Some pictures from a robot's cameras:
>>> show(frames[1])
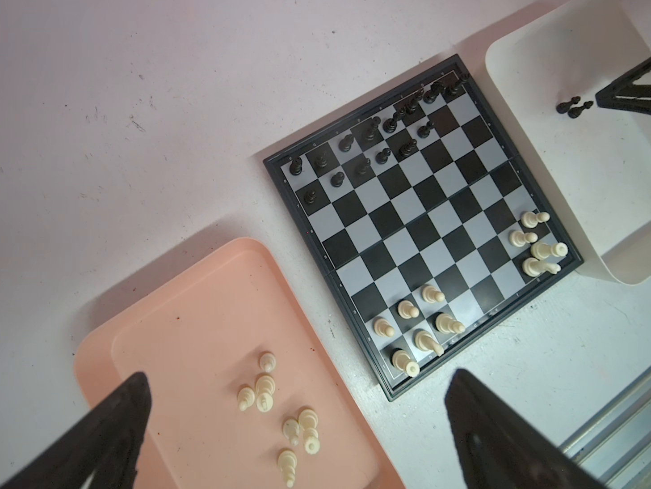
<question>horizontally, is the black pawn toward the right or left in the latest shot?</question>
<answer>right</answer>
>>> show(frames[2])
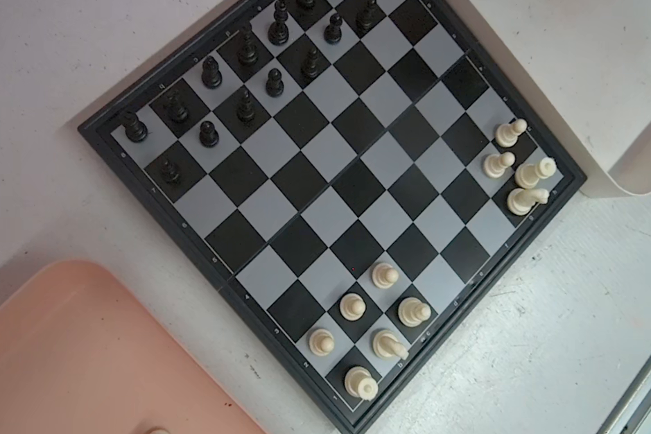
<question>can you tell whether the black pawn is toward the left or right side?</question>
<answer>left</answer>
